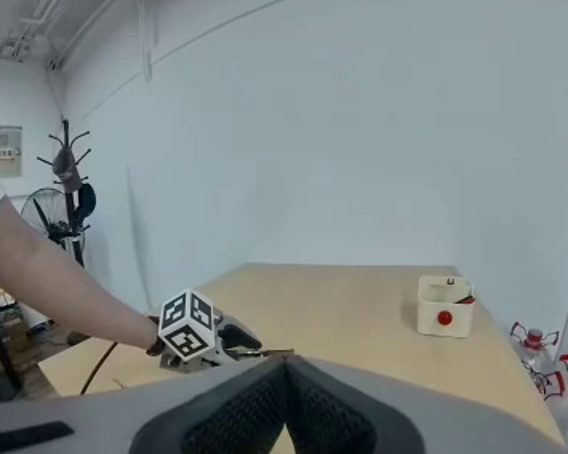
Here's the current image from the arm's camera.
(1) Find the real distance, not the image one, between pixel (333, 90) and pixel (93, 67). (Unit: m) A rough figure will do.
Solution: In the real scene, pixel (333, 90) and pixel (93, 67) are separated by 2.4 m, point to point.
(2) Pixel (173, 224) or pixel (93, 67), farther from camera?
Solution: Given pixel (173, 224) and pixel (93, 67), the farther one from the lens is pixel (93, 67).
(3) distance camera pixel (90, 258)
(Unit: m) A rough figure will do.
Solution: Pixel (90, 258) lies at roughly 2.1 m from the camera.
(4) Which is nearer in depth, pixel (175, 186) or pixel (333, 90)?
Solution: Between pixel (175, 186) and pixel (333, 90), the one that comes first in depth is pixel (333, 90).
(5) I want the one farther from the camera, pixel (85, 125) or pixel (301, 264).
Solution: Given pixel (85, 125) and pixel (301, 264), the farther one from the lens is pixel (85, 125).
